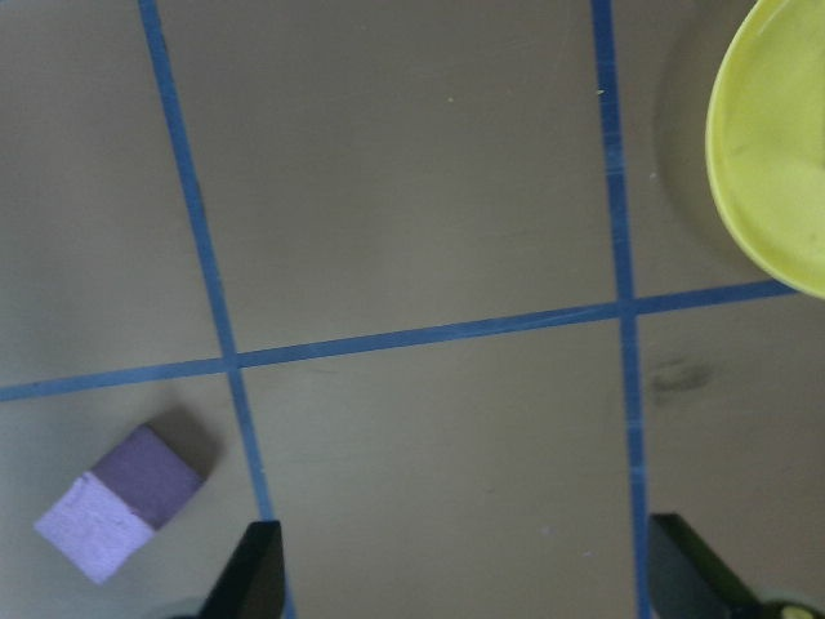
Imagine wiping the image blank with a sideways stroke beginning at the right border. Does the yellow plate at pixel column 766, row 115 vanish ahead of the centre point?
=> Yes
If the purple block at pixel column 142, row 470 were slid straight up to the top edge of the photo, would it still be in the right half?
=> No
